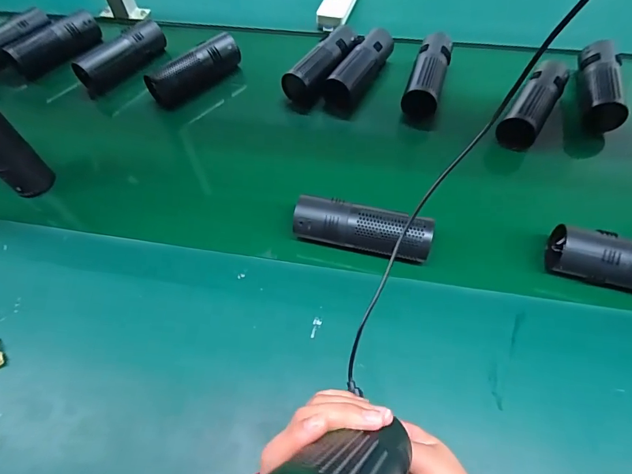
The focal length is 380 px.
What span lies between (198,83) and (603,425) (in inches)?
28.44

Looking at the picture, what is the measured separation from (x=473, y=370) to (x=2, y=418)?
466 millimetres

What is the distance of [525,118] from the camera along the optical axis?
1.787ft

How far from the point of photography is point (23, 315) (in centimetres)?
44.0

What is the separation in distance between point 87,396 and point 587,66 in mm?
843

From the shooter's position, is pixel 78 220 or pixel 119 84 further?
pixel 119 84

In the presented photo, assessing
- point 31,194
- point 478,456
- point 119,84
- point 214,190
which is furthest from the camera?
point 214,190

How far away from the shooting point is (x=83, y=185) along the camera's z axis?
0.625 m

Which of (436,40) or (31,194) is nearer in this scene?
(31,194)

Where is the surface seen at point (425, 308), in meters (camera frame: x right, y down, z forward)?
(0.119, 0.077, 0.415)

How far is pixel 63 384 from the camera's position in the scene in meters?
0.395

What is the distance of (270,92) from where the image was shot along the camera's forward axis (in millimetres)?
777

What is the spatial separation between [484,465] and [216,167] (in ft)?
2.236

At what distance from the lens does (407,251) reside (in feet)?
1.456

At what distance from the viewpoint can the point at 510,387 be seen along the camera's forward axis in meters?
0.384

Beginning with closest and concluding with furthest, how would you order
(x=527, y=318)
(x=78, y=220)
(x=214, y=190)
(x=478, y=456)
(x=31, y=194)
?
(x=478, y=456)
(x=527, y=318)
(x=31, y=194)
(x=78, y=220)
(x=214, y=190)

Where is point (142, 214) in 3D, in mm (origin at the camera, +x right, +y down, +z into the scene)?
(-335, -44, 745)

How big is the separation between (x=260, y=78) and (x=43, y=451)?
0.663 metres

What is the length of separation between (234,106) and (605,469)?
0.741 m

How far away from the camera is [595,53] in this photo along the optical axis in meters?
0.626

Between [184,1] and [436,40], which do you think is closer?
[436,40]

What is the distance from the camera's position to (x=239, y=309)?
445 mm

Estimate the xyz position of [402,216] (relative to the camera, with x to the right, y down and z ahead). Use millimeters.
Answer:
(100, -24, 445)
